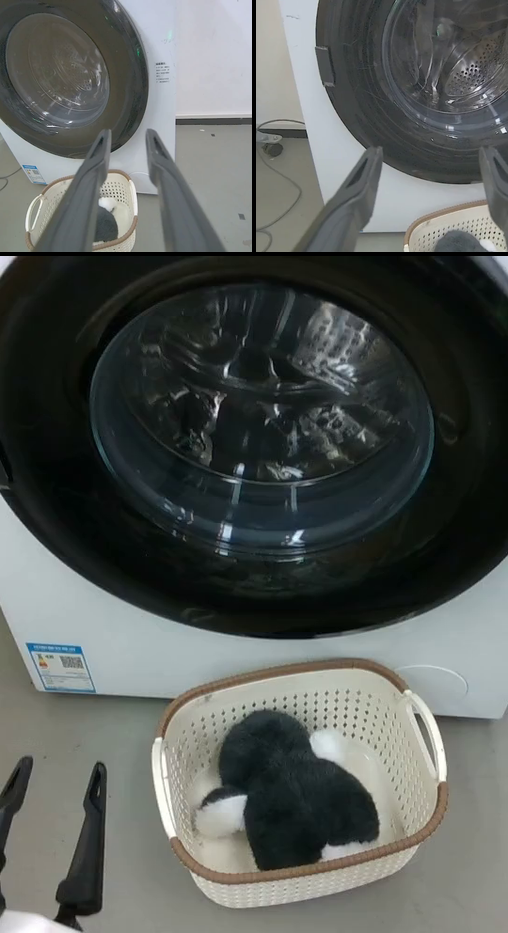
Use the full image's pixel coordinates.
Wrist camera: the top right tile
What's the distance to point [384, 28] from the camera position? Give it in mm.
426 mm
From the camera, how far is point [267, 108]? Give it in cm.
115.9 cm
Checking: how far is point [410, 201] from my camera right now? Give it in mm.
581 mm
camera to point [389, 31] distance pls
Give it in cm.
43.4 cm
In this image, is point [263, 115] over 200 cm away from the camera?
no
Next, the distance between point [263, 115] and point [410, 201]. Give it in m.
0.851 m
